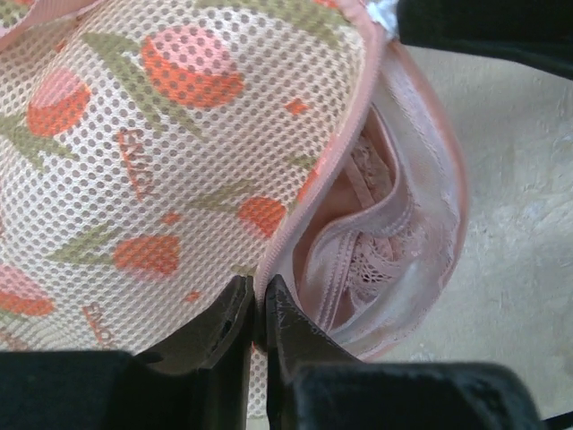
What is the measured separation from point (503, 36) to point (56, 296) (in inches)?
6.13

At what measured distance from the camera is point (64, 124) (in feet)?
0.388

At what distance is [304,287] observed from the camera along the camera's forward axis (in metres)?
0.146

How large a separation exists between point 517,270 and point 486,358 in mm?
46

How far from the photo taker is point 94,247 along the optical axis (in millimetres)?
130

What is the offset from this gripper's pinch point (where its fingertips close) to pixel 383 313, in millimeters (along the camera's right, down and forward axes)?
(49, 13, 5)

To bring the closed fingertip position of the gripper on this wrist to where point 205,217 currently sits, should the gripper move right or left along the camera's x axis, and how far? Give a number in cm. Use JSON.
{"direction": "left", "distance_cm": 1.8}

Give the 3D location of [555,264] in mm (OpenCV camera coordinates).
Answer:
(125, 23, 180)

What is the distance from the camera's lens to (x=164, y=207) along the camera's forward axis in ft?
0.423

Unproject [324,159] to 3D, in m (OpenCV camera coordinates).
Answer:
(0.012, -0.018, 0.124)

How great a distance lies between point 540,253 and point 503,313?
33 millimetres

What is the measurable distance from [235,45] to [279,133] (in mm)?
29

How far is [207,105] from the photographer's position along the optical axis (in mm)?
117

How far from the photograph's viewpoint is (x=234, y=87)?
11.6 centimetres

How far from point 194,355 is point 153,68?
8.4 cm

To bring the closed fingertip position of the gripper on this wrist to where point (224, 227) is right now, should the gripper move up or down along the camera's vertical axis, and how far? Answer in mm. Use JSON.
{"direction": "up", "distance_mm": 21}

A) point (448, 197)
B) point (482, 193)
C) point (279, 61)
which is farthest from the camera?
point (482, 193)

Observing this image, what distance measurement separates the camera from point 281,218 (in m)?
0.138

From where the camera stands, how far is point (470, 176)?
17.6 cm

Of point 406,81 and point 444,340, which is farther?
point 444,340

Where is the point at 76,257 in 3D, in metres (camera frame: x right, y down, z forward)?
(-0.072, 0.015, 0.130)

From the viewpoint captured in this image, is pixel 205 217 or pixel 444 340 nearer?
pixel 205 217

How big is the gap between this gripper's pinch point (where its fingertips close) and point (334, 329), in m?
0.034

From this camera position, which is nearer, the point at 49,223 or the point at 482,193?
the point at 49,223

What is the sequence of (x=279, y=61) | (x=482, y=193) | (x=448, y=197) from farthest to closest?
(x=482, y=193), (x=448, y=197), (x=279, y=61)

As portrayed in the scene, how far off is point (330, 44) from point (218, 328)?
8.5 cm

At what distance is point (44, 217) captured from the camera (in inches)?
4.91
